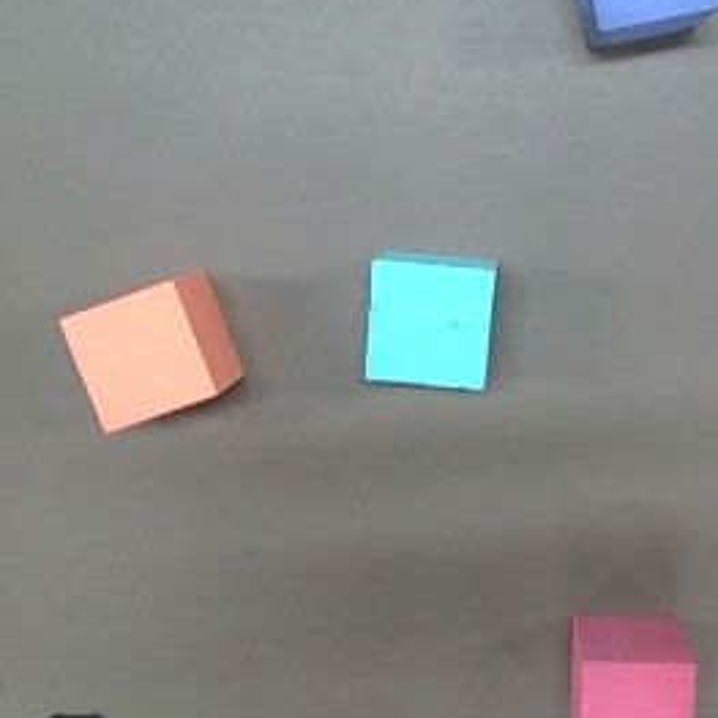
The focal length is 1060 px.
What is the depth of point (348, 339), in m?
0.570
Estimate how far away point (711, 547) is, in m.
0.588
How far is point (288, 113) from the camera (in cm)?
55.1
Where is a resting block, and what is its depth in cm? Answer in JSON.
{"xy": [634, 672], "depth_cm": 53.6}
